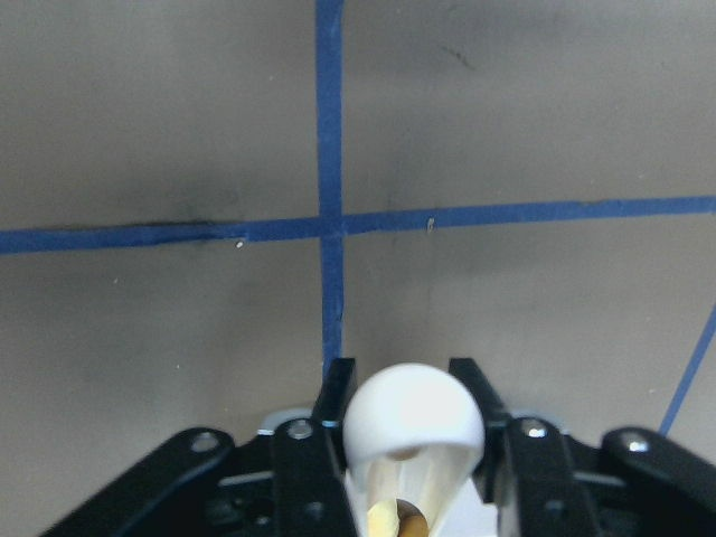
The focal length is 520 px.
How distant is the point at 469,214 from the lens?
0.780ft

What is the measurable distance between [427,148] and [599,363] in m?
0.180

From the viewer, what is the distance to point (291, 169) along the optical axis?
20.9 centimetres

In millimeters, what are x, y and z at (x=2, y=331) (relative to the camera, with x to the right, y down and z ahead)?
(-149, 27, 214)

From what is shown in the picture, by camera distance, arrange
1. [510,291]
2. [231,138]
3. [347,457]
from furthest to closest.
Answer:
1. [510,291]
2. [231,138]
3. [347,457]

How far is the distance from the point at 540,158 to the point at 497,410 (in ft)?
0.484

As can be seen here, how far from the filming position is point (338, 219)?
22.4 centimetres

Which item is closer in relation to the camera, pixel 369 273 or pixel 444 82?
pixel 444 82

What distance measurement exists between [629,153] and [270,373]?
20.1 cm

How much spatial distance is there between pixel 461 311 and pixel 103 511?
0.205 metres

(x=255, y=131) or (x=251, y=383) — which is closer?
(x=255, y=131)

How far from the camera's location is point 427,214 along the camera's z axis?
0.765ft

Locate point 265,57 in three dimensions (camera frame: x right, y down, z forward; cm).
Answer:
(-3.5, -7.6, 18.7)

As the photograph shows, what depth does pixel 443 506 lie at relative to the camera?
5.96 inches

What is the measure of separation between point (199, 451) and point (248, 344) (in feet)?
0.489

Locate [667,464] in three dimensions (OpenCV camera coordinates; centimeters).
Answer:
(5.6, 3.7, 9.5)

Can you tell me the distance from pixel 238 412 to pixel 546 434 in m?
0.194

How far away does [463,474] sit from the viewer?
13.0 centimetres

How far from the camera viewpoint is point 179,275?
0.220 m

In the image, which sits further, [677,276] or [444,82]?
[677,276]

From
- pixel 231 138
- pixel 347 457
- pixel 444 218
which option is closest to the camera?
pixel 347 457

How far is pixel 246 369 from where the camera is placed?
0.251 meters

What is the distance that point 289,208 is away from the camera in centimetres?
21.7
